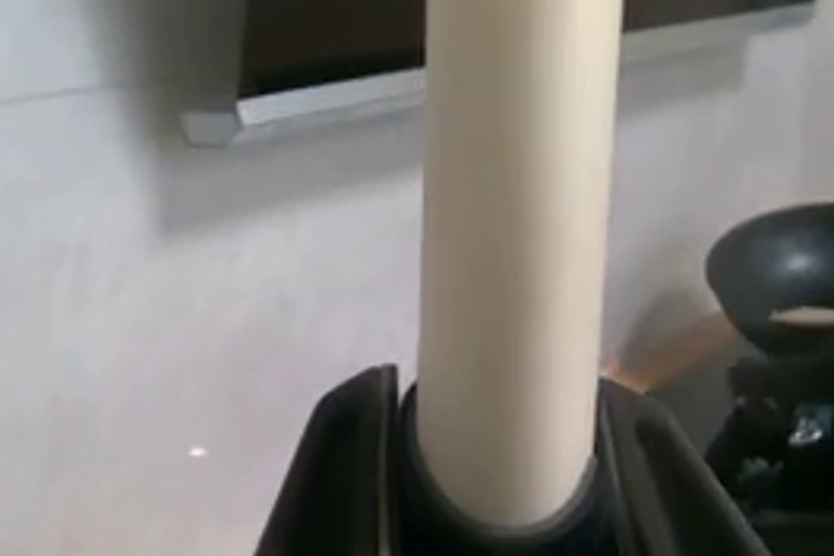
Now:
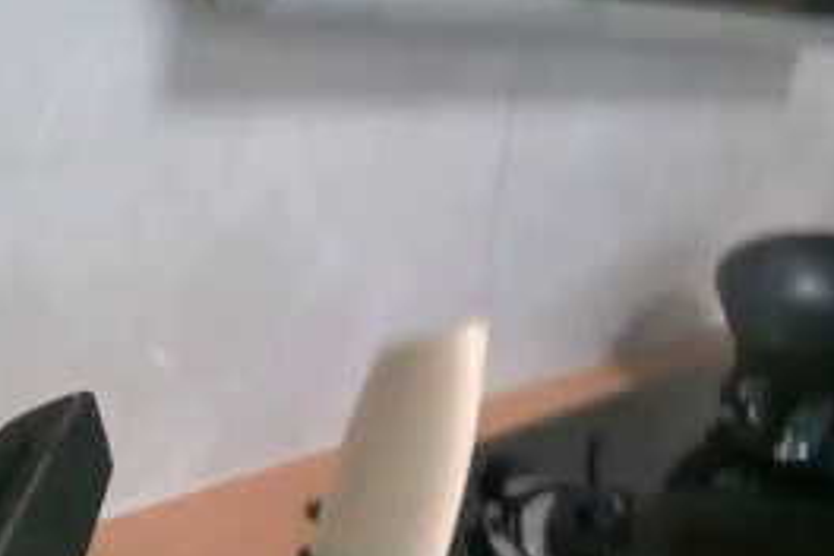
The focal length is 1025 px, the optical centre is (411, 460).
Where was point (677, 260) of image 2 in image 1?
[668, 259]
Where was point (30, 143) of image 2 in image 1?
[48, 302]
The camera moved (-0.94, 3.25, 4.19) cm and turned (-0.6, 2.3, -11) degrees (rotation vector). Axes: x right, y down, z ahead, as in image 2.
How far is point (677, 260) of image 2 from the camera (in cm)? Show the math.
Same point in image 1: (668, 259)
Lens distortion: small
Corrected for the turn = (668, 259) rotated by (0.6, -2.3, 11) degrees = (660, 298)
Parallax in y = 298 - 260 = 38 px
Pixels from centre = 298 - 460 = -162 px
Depth = (focal length * move down - pixels from centre * move ahead) / parallax = (1025 * 3.25 - (-162) * 4.19) / 38 = (3331.25 - (-678.78)) / 38 = 4010.03 / 38 = 105.5 cm
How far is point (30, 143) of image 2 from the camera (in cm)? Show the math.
Same point in image 1: (48, 302)
Lens distortion: small
Corrected for the turn = (48, 302) rotated by (0.6, -2.3, 11) degrees = (39, 217)
Parallax in y = 217 - 143 = 74 px
Pixels from centre = 217 - 460 = -243 px
Depth = (focal length * move down - pixels from centre * move ahead) / parallax = (1025 * 3.25 - (-243) * 4.19) / 74 = (3331.25 - (-1018.17)) / 74 = 4349.42 / 74 = 58.8 cm
